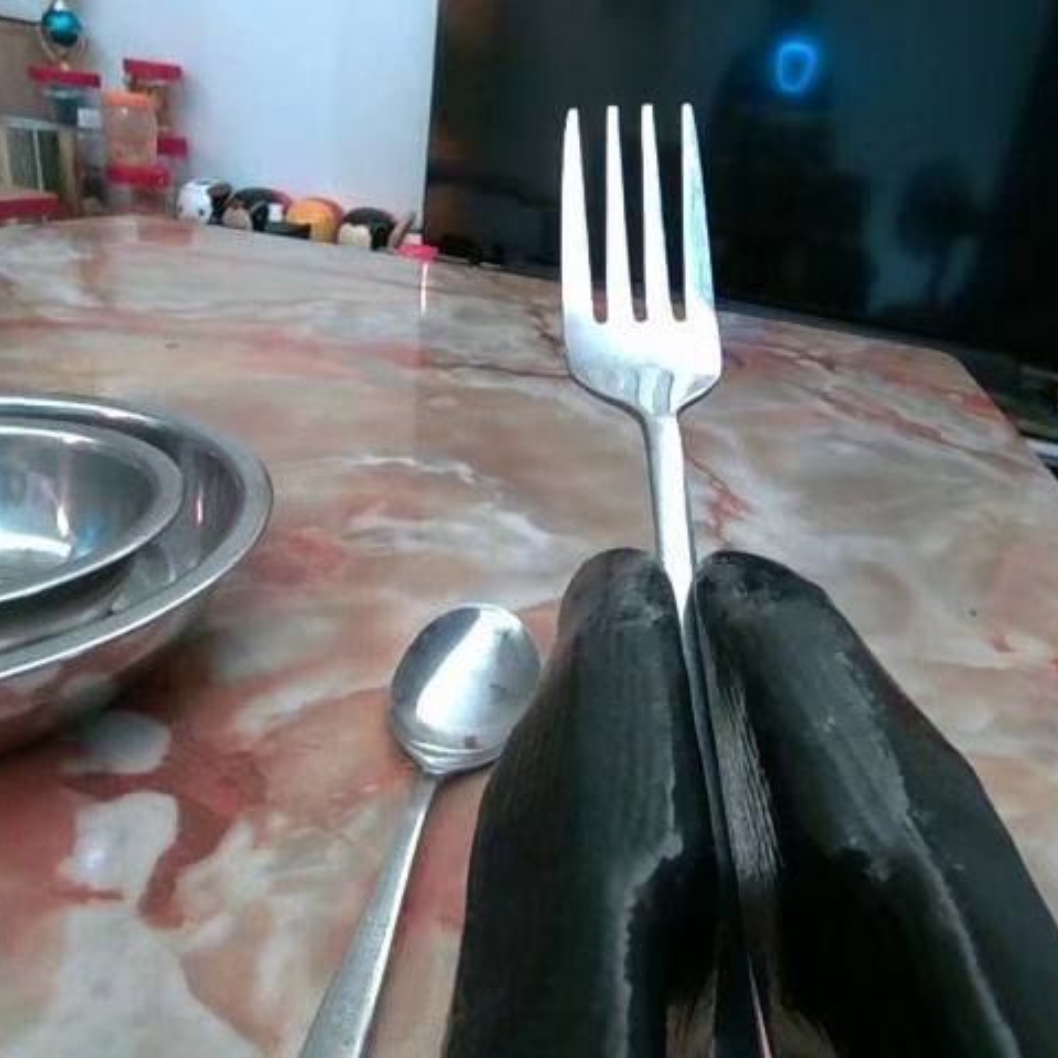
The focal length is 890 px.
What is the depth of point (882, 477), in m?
0.49
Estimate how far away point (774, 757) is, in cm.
6.5
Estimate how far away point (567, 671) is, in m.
0.07
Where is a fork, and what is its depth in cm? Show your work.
Position in the image: (655, 364)
Edge pixels: (572, 368), (719, 352)
Size in pixels = √((719 − 572)² + (368 − 352)²) = 148 px
Actual size ≈ 2.2 cm
Distance from the camera = focal length × actual size ÷ size in pixels = 890 × 2.2 ÷ 148 = 13.2 cm
